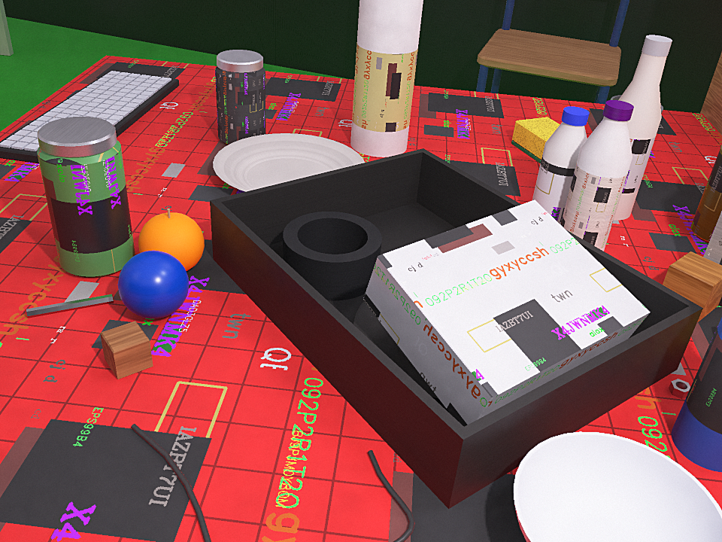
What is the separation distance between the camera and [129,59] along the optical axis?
135.3cm

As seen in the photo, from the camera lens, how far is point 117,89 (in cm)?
116.6

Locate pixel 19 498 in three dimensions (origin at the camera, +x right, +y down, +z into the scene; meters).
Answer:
(-0.249, 0.166, 0.508)

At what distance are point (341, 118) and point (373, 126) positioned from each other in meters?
0.159

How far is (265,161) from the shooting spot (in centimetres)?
100.1

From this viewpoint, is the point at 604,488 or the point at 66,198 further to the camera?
the point at 66,198

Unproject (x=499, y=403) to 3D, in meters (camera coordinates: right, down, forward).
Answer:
(0.109, 0.105, 0.552)

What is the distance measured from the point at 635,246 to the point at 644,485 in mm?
422

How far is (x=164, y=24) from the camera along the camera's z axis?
3.555 m

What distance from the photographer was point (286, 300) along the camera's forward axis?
2.161 feet

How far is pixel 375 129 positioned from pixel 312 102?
23.9cm

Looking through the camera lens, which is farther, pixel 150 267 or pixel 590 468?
pixel 150 267

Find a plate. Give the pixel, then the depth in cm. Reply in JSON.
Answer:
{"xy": [280, 159], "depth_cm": 100.9}

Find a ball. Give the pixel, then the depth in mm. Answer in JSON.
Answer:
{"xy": [153, 284], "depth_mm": 650}

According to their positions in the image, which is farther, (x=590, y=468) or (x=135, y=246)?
(x=135, y=246)

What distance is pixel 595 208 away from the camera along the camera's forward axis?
80.1cm

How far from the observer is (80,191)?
679mm

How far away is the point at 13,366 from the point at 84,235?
0.151 m

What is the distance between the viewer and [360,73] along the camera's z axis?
999 mm
